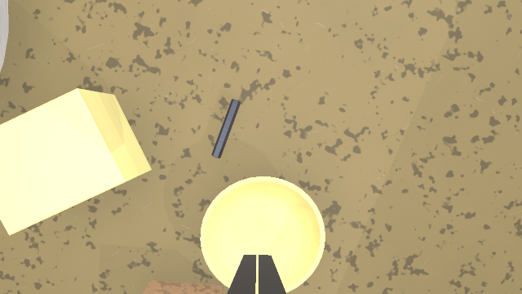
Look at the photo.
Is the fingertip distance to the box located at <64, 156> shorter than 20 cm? Yes.
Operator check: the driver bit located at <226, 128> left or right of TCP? Left.
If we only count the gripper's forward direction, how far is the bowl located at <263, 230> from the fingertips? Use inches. 2.2 in.
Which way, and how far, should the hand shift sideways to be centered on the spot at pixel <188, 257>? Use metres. Left 0.049 m.
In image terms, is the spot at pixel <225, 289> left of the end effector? Yes.
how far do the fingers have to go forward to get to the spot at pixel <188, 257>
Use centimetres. 6.1 cm.
